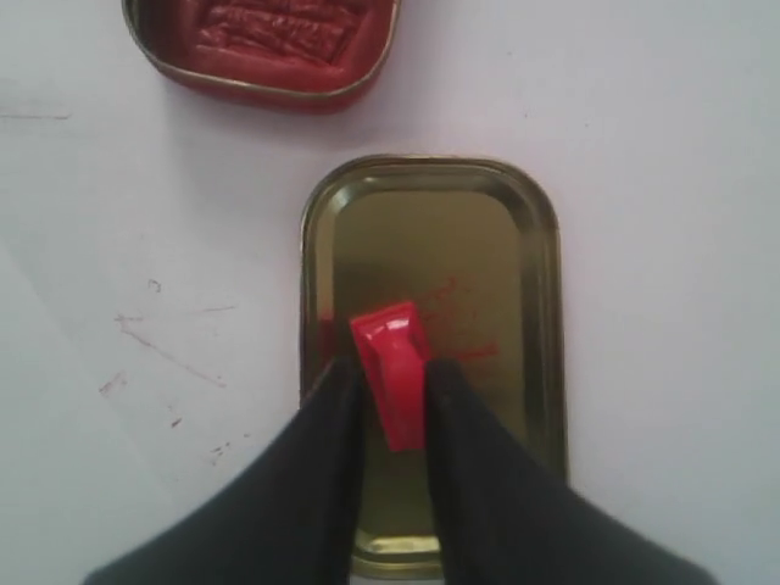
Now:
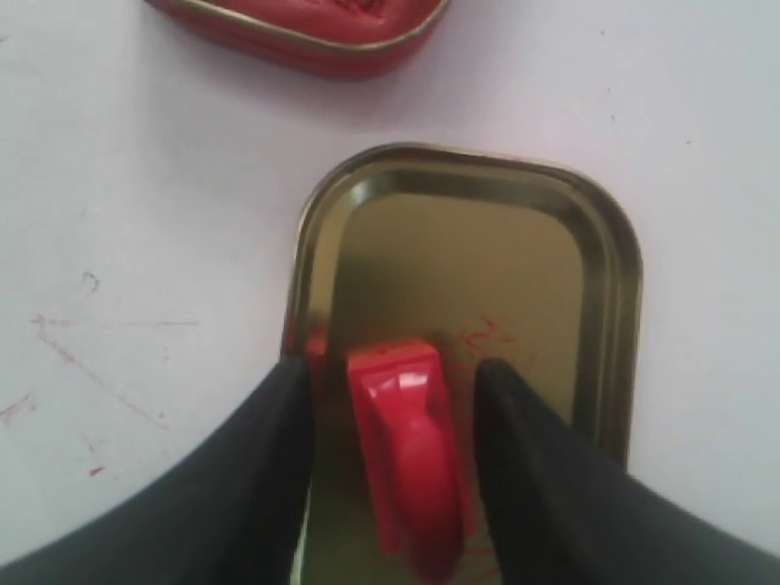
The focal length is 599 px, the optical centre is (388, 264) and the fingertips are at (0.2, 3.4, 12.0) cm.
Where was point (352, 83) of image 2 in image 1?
[327, 115]
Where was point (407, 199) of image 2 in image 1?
[378, 197]
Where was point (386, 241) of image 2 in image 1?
[367, 231]
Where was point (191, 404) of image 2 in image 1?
[240, 366]
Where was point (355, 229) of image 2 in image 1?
[343, 225]
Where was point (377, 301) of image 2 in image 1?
[365, 276]
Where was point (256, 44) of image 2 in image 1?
[252, 99]
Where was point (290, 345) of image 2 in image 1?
[307, 317]
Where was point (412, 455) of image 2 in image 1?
[399, 370]
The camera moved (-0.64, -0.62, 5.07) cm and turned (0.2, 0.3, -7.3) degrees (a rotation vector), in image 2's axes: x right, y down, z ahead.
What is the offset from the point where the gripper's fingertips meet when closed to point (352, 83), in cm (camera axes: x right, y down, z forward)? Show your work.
Match in image 1: (327, 115)
Lens distortion: small
Corrected for the turn = (327, 115) rotated by (-0.2, -0.3, 7.3) degrees = (343, 110)
Parallax in y = 110 − 83 = 27 px
Pixels from centre = 110 − 264 = -154 px
Depth = (focal length × move down − pixels from centre × move ahead) / parallax = (599 × (-0.62) − (-154) × 5.07) / 27 = (-371.38 − (-780.78)) / 27 = 409.4 / 27 = 15.2 cm
Right of the camera = (x − centre x) × depth / focal length = (352 − 388) × 15.2 / 599 = -0.9 cm
Down from the camera = (y − centre y) × depth / focal length = (83 − 264) × 15.2 / 599 = -4.6 cm
Offset = (right, down, depth) − fingertips = (-0.9, -4.6, 15.2) − (0.2, 3.4, 12.0) = (-1.1, -8.0, 3.2) cm
Would the fingertips close on that exact spot? no
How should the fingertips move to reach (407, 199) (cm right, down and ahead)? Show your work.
Match in image 1: (378, 197)
Lens distortion: small
Corrected for the turn = (378, 197) rotated by (-0.2, -0.3, 7.3) degrees = (383, 198)
Parallax in x = 383 − 407 = -24 px
Pixels from centre = 383 − 388 = -5 px
Depth = (focal length × move right − pixels from centre × move ahead) / parallax = (599 × (-0.64) − (-5) × 5.07) / (-24) = (-383.36 − (-25.35)) / (-24) = -358.01 / (-24) = 14.9 cm
Right of the camera = (x − centre x) × depth / focal length = (407 − 388) × 14.9 / 599 = 0.5 cm
Down from the camera = (y − centre y) × depth / focal length = (199 − 264) × 14.9 / 599 = -1.6 cm
Offset = (right, down, depth) − fingertips = (0.5, -1.6, 14.9) − (0.2, 3.4, 12.0) = (0.3, -5.0, 2.9) cm
Would the fingertips close on that exact spot? no
